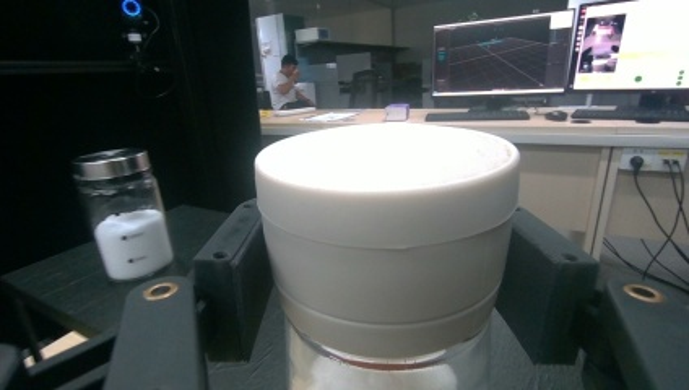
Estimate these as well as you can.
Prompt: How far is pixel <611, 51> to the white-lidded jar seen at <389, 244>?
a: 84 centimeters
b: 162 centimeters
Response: b

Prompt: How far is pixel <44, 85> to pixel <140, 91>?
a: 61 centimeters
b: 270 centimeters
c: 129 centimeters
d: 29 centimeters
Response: d

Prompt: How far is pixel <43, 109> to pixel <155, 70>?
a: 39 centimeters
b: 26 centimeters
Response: a

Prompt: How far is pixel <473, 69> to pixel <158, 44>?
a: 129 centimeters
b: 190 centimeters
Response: a

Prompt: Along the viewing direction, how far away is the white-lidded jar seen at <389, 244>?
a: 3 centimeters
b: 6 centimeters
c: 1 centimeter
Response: b

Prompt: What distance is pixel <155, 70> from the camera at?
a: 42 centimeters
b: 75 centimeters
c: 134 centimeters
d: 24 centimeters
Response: c

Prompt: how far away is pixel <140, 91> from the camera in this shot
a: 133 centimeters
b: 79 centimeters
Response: a

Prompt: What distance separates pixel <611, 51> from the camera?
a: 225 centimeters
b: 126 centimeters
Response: b

